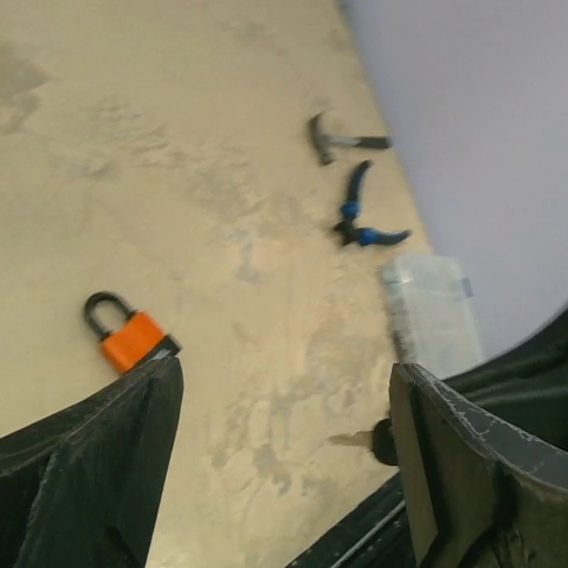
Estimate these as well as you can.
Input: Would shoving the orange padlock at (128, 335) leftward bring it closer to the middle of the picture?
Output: no
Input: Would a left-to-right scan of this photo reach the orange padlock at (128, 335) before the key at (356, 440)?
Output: yes
